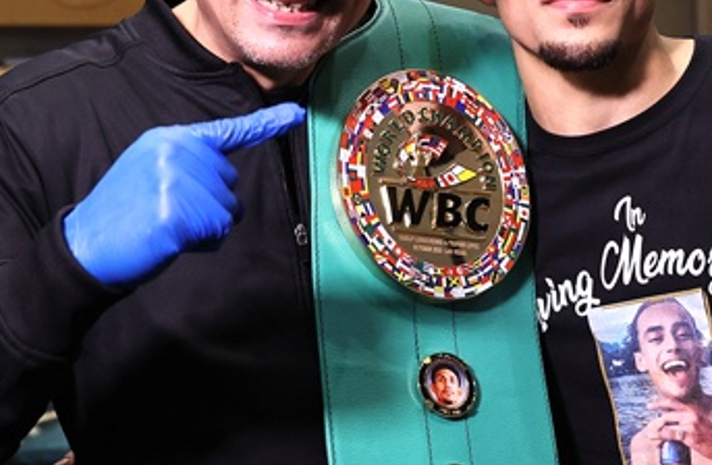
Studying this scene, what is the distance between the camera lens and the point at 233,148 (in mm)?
1213

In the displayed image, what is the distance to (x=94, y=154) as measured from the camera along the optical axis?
1319mm

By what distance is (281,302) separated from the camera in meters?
1.34

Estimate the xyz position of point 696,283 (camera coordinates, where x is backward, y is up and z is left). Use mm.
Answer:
(-1516, -59, -392)

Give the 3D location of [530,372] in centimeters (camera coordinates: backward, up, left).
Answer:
(-143, -15, -19)

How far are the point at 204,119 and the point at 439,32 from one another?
1.14 feet

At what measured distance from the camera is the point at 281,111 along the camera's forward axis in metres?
1.23

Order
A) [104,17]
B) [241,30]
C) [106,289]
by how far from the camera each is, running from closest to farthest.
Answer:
1. [106,289]
2. [241,30]
3. [104,17]

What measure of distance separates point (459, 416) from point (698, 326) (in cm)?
34

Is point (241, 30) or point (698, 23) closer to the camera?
point (241, 30)

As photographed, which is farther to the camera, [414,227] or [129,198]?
[414,227]

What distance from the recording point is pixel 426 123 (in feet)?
4.82

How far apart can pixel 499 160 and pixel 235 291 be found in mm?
362

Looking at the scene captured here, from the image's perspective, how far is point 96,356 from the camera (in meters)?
1.31

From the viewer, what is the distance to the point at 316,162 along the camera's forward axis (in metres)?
1.38

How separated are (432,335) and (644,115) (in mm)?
412

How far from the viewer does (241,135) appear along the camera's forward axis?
1214 millimetres

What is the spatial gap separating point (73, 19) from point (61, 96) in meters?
8.90

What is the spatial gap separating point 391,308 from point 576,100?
40 cm

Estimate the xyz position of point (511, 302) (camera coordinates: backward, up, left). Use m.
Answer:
(-1.46, -0.08, -0.17)

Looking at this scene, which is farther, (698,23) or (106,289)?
(698,23)

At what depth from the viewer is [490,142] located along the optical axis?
151cm

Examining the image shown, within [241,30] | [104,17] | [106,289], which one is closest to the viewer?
[106,289]
